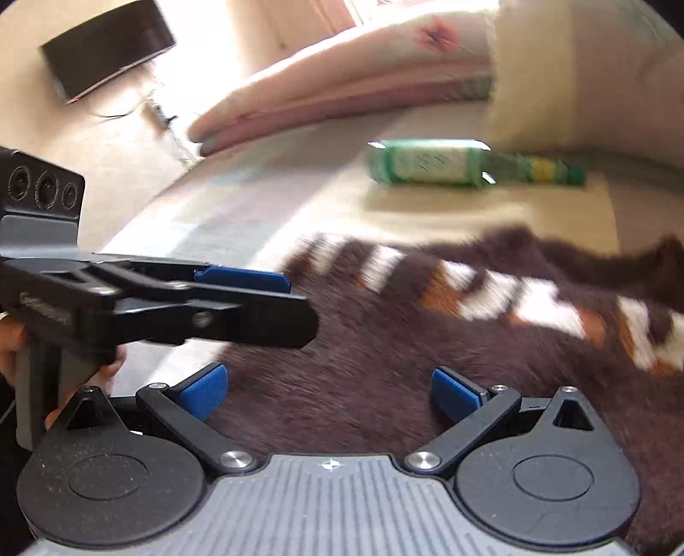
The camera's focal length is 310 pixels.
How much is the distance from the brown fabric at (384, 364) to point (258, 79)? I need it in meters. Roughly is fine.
about 0.85 meters

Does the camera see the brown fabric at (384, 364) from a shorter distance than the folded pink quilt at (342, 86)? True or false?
true

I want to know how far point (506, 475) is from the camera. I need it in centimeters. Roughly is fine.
about 5 centimeters

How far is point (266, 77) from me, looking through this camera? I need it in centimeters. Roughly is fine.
about 69 centimeters

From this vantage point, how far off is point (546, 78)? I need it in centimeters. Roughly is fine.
about 21 centimeters

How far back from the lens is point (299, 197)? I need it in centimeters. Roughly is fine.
about 41 centimeters

